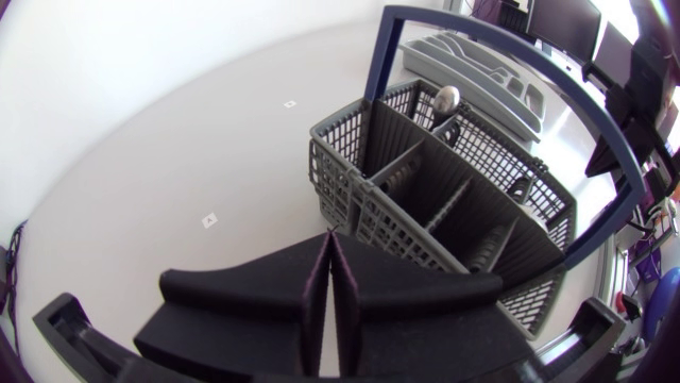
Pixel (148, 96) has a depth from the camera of 16.3 inches.
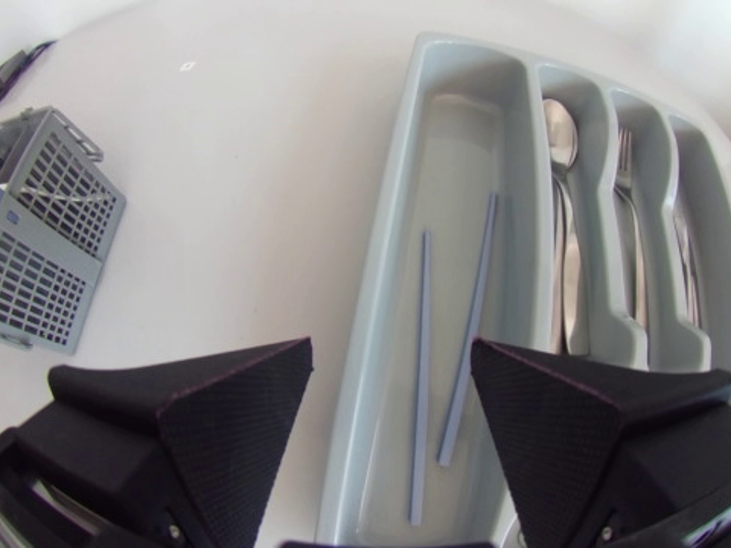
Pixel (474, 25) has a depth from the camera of 12.2 inches.
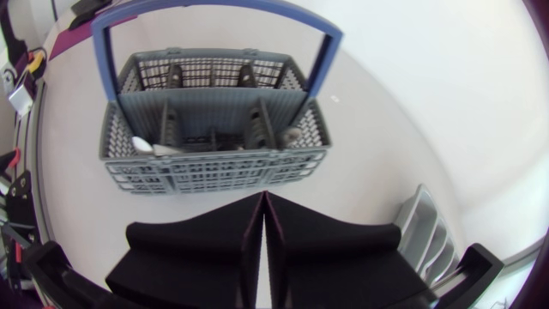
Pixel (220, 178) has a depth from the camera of 8.5 inches.
